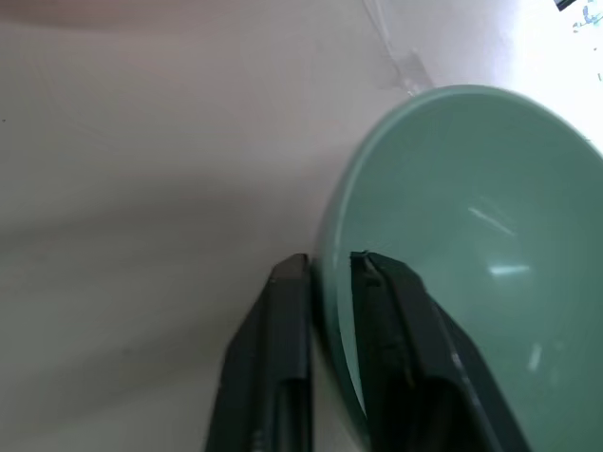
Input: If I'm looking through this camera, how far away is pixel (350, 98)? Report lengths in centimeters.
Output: 19 centimeters
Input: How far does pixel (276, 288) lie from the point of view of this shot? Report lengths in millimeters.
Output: 73 millimeters
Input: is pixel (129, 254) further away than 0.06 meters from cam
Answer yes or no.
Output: yes
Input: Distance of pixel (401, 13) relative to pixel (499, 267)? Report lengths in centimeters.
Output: 18 centimeters
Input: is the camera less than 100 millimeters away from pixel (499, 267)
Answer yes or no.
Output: no
